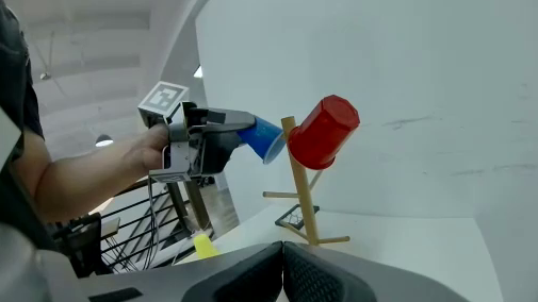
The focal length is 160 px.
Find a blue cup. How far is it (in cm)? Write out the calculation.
Position in the image: (265, 137)
Opposite edges: (252, 148), (276, 126)
Span in the image = sqrt((276 - 252)^2 + (148 - 126)^2) = 33 px
Real span ≈ 5.2 cm
Distance = focal length * real span / span in the image = 160 * 5.2 / 33 = 25.2 cm
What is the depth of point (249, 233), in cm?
57.7
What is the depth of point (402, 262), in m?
0.280
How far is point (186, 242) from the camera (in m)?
1.838
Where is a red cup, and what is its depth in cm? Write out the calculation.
Position in the image: (314, 144)
Opposite edges: (298, 161), (353, 106)
Span in the image = sqrt((353 - 298)^2 + (161 - 106)^2) = 78 px
Real span ≈ 9.3 cm
Distance = focal length * real span / span in the image = 160 * 9.3 / 78 = 19.1 cm
